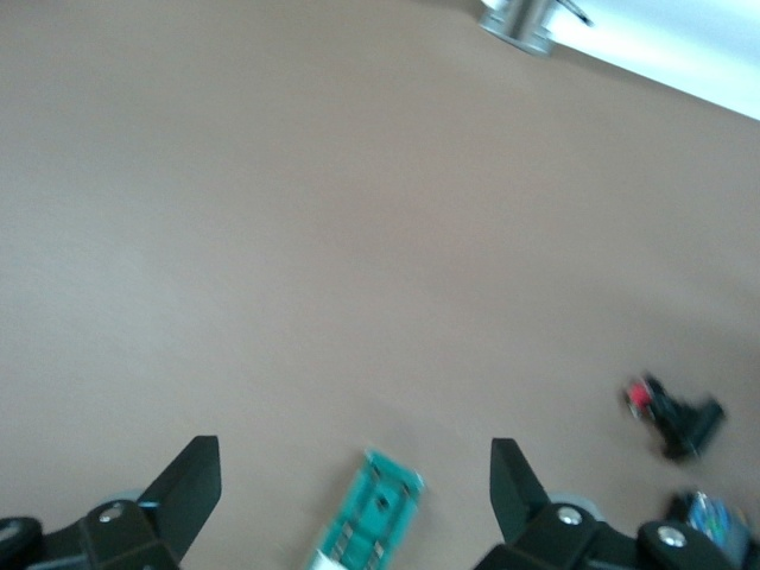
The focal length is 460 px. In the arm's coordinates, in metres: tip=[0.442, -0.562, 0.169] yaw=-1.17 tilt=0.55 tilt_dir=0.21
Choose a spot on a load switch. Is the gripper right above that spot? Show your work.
Load switch: pixel (374, 517)
Going straight down, the gripper lands at: (341, 488)
Offset right in the picture ≈ 0.019 m
Offset up in the picture ≈ -0.019 m
Picture right, in the arm's axes = (cos(yaw), sin(yaw)) = (cos(-1.17), sin(-1.17)) = (0.390, -0.921)
Picture up, in the arm's axes = (-sin(yaw), cos(yaw)) = (0.921, 0.390)
Move = offset right · picture right + offset up · picture up = 0.019 · (0.390, -0.921) + (-0.019) · (0.921, 0.390) = (-0.010, -0.025) m
Goal = tip + move = (0.442, -0.562) + (-0.010, -0.025) = (0.432, -0.587) m
Length of the move = √((-0.010)² + (-0.025)²) = 0.027 m
Lined up (within 0.02 m)? 0.027 ≥ 0.02, so no
